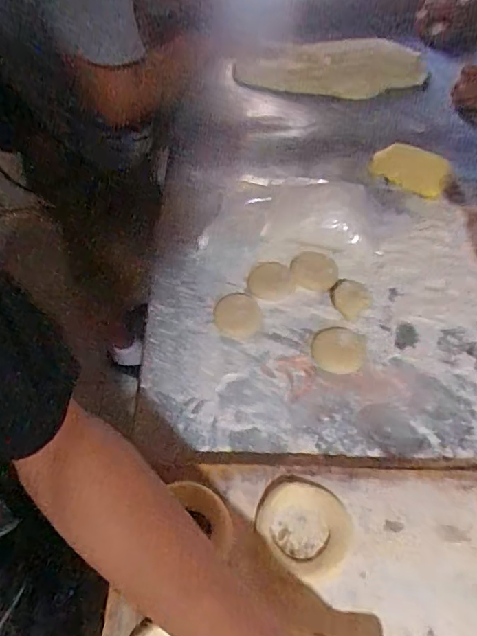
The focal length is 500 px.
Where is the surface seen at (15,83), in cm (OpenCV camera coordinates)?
(-24.9, -26.3, 55.9)

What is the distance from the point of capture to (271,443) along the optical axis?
1.651ft

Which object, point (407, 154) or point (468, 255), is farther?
point (407, 154)

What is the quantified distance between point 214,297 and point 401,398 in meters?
0.241

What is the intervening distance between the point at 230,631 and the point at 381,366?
33.9cm

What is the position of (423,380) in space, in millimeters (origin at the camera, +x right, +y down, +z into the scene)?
(203, 69, 549)

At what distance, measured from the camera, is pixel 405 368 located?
558 millimetres

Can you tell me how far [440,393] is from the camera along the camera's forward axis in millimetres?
539

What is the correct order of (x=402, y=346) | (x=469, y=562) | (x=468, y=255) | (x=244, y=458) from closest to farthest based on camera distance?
(x=469, y=562) → (x=244, y=458) → (x=402, y=346) → (x=468, y=255)

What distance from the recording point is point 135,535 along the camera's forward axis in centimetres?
32.8

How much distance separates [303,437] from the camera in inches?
20.04

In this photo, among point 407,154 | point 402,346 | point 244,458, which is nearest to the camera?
point 244,458

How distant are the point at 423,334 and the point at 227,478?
0.286 metres

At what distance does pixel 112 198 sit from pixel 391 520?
18.34 inches

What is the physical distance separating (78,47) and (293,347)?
397mm

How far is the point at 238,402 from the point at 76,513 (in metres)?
0.221

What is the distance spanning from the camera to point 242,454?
1.602ft

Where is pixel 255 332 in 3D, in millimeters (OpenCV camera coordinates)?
(19, 17, 575)

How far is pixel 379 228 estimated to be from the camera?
2.129 ft

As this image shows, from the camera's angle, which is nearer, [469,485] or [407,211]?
[469,485]

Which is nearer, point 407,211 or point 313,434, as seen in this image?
point 313,434

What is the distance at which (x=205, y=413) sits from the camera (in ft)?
1.683

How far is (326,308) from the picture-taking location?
0.592 metres
